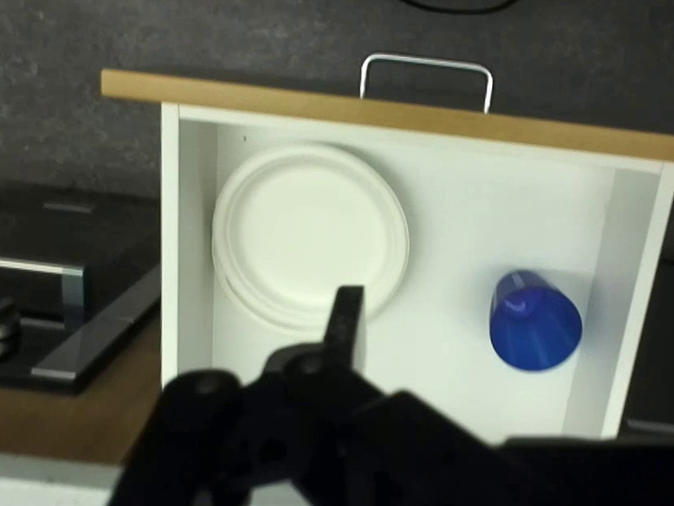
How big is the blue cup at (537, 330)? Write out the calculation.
True size ≈ 7.9 cm
Opposite edges: (494, 297), (569, 355)
Size in the image = √((569 - 494)² + (355 - 297)²) = 95 px
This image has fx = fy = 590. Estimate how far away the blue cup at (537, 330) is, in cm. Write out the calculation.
Depth = focal length · true size / size in the image = 590 · 7.9 / 95 = 49.1 cm
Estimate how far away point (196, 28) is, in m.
1.224
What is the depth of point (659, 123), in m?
1.205
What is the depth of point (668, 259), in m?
1.256
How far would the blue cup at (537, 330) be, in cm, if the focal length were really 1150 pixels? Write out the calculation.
Depth = focal length · true size / size in the image = 1150 · 7.9 / 95 = 95.6 cm
